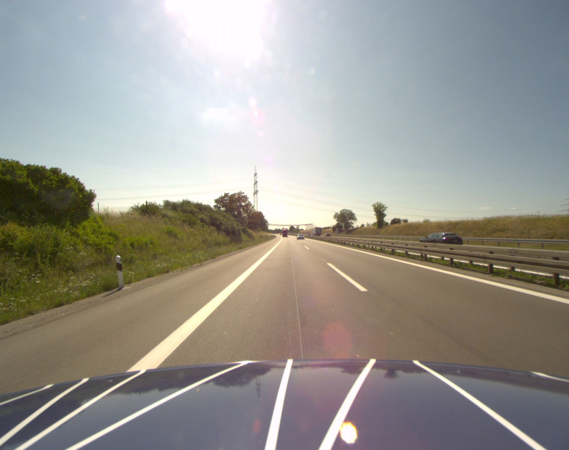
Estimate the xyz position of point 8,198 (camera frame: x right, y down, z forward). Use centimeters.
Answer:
(-1115, -105, 1025)

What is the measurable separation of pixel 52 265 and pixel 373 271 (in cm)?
1214

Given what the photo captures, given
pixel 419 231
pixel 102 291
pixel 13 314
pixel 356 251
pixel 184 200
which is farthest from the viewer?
pixel 419 231

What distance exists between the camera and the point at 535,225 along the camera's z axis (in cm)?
2499

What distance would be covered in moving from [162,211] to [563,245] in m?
34.4

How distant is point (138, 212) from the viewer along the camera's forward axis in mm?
24150

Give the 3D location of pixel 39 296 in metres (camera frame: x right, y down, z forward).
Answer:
(-6.52, 1.93, 6.61)

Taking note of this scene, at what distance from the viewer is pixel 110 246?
12718 mm

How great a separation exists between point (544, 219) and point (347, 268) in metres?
29.8

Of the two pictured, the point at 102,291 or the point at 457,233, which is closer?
the point at 102,291

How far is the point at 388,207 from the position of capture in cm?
6933

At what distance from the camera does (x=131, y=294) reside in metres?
7.48

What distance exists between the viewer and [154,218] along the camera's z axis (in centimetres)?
2322

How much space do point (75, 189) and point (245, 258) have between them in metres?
9.84

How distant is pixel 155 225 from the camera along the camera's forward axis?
2110 cm

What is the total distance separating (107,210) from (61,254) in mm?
10249

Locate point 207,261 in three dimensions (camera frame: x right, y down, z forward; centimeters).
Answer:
(-532, 257, 1700)

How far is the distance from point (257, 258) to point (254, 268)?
5.04m

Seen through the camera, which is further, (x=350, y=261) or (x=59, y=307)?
(x=350, y=261)

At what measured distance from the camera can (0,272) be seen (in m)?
7.57

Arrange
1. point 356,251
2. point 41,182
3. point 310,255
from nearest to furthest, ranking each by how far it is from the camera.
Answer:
point 41,182 → point 310,255 → point 356,251

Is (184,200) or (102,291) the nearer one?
(102,291)

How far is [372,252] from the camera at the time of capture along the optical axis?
753 inches
